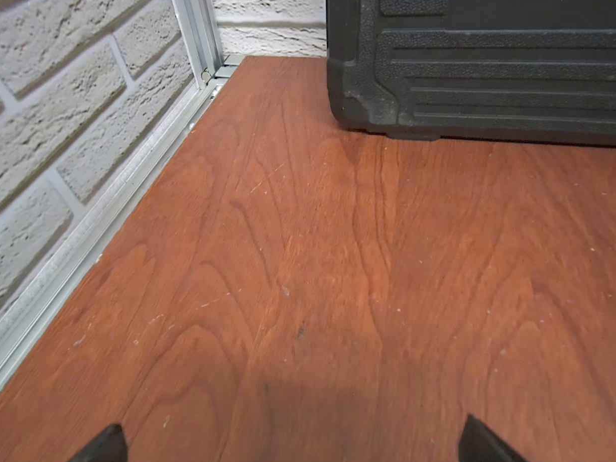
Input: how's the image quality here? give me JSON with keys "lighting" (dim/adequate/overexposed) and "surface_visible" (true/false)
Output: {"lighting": "adequate", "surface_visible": true}
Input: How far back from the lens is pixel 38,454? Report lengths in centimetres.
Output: about 15.2 centimetres
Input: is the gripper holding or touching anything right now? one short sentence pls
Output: No, the gripper doesn't appear to be holding or touching anything.
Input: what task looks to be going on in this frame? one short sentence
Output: No clear task is under way; the open gripper is just facing a mostly empty wooden surface.
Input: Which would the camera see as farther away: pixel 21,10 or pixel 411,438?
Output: pixel 21,10
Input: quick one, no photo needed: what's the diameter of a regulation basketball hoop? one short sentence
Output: A regulation basketball hoop is 18 inches (about 46 cm) in diameter.
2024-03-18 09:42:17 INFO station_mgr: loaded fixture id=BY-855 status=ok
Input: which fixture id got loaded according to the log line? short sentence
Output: The fixture id loaded was BY-855.
